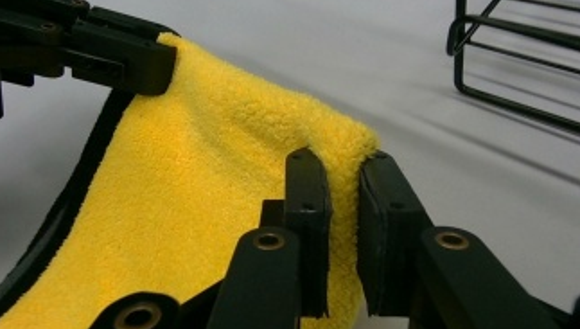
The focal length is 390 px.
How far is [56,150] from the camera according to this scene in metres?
0.26

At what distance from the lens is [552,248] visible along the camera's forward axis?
0.470 feet

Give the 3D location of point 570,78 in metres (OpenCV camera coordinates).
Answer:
(0.135, -0.042, 0.182)

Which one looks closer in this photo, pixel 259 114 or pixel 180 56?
pixel 259 114

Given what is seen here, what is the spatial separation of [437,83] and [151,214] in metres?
0.15

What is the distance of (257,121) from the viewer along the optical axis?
0.396 ft

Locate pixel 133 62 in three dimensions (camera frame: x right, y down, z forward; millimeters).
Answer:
(-64, -42, 161)

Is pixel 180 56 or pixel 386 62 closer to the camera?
pixel 180 56

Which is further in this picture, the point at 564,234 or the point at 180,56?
the point at 180,56

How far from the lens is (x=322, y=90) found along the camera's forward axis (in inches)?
8.81

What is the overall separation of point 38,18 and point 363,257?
0.502 ft

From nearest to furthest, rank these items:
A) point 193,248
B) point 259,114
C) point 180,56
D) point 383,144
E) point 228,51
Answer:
1. point 259,114
2. point 193,248
3. point 180,56
4. point 383,144
5. point 228,51

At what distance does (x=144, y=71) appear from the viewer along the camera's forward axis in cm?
16.3

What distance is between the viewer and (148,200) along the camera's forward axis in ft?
0.53

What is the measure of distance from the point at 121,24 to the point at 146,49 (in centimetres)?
2.2

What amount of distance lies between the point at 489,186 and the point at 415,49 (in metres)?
0.10

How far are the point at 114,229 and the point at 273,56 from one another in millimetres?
145

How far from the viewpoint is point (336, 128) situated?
0.10 metres

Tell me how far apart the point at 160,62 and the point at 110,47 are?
20 millimetres

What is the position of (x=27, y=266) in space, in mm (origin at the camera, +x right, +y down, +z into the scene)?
(-133, 52, 202)

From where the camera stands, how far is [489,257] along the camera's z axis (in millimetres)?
63

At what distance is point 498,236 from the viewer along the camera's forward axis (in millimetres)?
151

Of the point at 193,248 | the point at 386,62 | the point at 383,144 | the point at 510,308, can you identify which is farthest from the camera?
the point at 386,62
